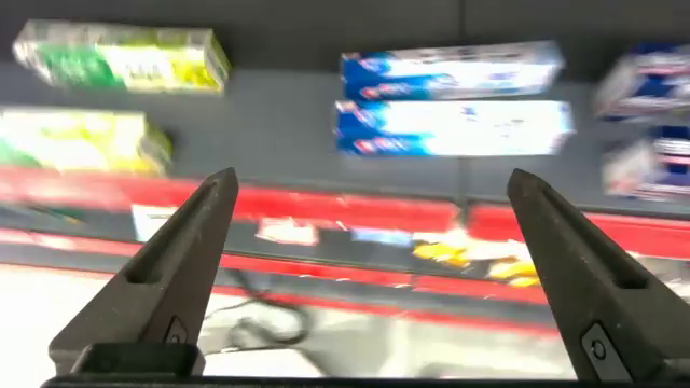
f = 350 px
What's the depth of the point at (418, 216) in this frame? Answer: I'd estimate 0.336 metres.
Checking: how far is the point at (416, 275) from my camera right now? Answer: 0.717 metres or so.
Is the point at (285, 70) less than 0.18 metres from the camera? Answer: nope
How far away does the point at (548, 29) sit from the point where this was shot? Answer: The point at (548, 29) sits about 0.409 metres away.
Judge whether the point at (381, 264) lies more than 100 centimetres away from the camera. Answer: nope
